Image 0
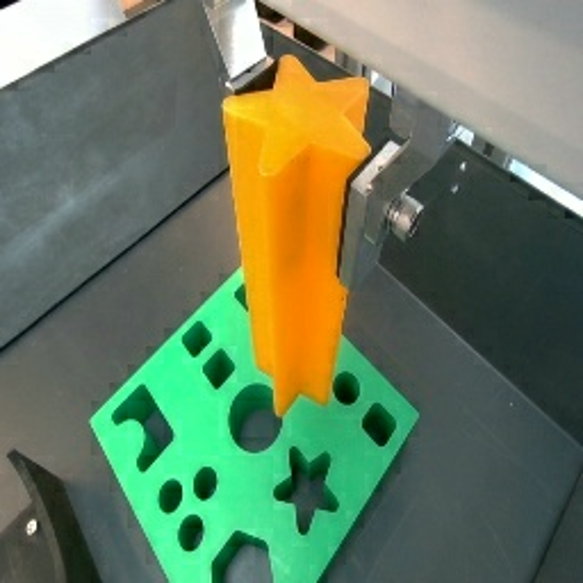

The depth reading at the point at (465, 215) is three hundred sixty-one millimetres.
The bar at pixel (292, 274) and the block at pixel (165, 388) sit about two hundred sixty-one millimetres from each other.
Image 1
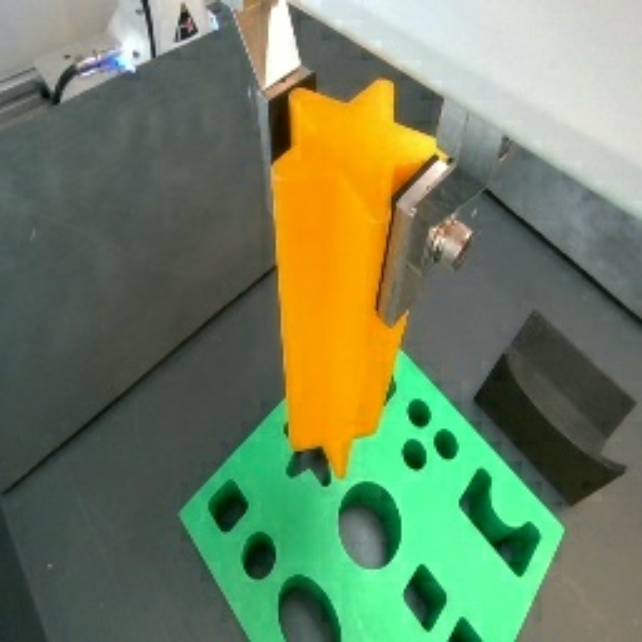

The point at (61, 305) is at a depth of three hundred seventy-one millimetres.
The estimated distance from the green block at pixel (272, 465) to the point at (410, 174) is two hundred sixty-three millimetres.
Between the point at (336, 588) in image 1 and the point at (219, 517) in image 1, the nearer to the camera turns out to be the point at (336, 588) in image 1.
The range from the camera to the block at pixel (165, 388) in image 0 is three hundred sixty-two millimetres.
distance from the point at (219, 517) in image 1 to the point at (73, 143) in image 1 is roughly two hundred ninety-four millimetres
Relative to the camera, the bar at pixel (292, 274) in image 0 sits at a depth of one hundred forty-eight millimetres.
